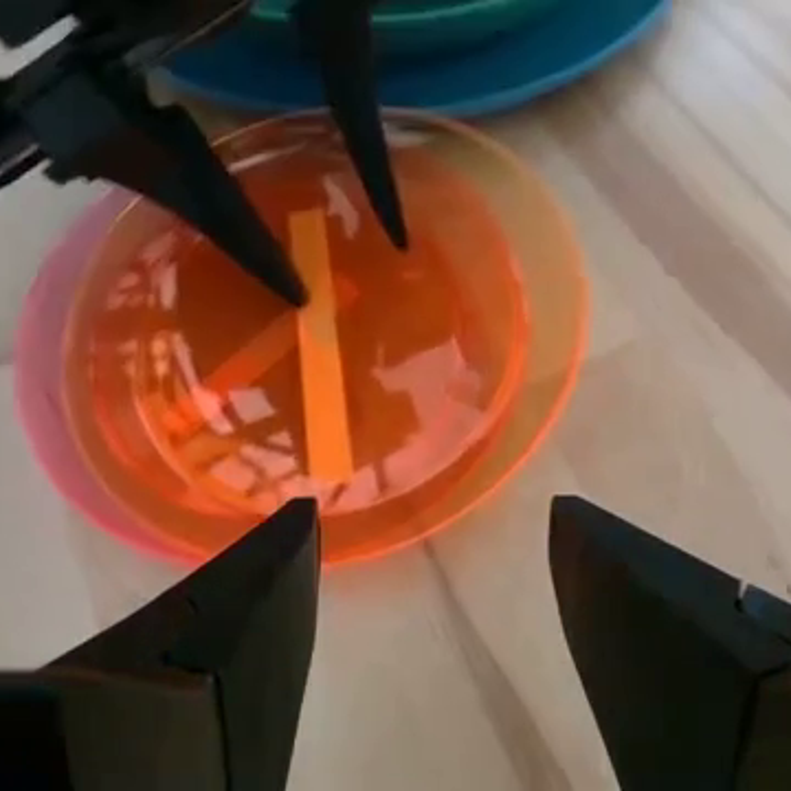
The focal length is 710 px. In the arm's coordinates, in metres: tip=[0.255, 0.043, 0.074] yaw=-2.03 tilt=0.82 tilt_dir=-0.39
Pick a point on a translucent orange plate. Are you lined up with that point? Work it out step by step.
Translucent orange plate: pixel (370, 403)
Where the gripper would land if lowered vertically: (439, 618)
Error right in the picture ~ -0.019 m
Error up in the picture ~ 0.063 m
Picture right, in the arm's axes = (cos(yaw), sin(yaw)) = (cos(-2.03), sin(-2.03)) = (-0.443, -0.896)
Picture up, in the arm's axes = (-sin(yaw), cos(yaw)) = (0.896, -0.443)
Move = error right * picture right + error up * picture up = -0.019 * (-0.443, -0.896) + 0.063 * (0.896, -0.443) = (0.065, -0.011) m
Target = tip + move = (0.255, 0.043) + (0.065, -0.011) = (0.320, 0.032) m
Distance to move = sqrt(0.065**2 + (-0.011)**2) = 0.066 m
Lined up (within 0.02 m)? 0.066 >= 0.02, so no
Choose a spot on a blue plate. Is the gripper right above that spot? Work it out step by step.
Blue plate: pixel (238, 73)
Where the gripper would land if lowered vertically: (439, 618)
Error right in the picture ~ -0.068 m
Error up in the picture ~ 0.192 m
Picture right, in the arm's axes = (cos(yaw), sin(yaw)) = (cos(-2.03), sin(-2.03)) = (-0.443, -0.896)
Picture up, in the arm's axes = (-sin(yaw), cos(yaw)) = (0.896, -0.443)
Move = error right * picture right + error up * picture up = -0.068 * (-0.443, -0.896) + 0.192 * (0.896, -0.443) = (0.202, -0.024) m
Target = tip + move = (0.255, 0.043) + (0.202, -0.024) = (0.457, 0.019) m
Distance to move = sqrt(0.202**2 + (-0.024)**2) = 0.203 m
Lined up (within 0.02 m)? 0.203 >= 0.02, so no
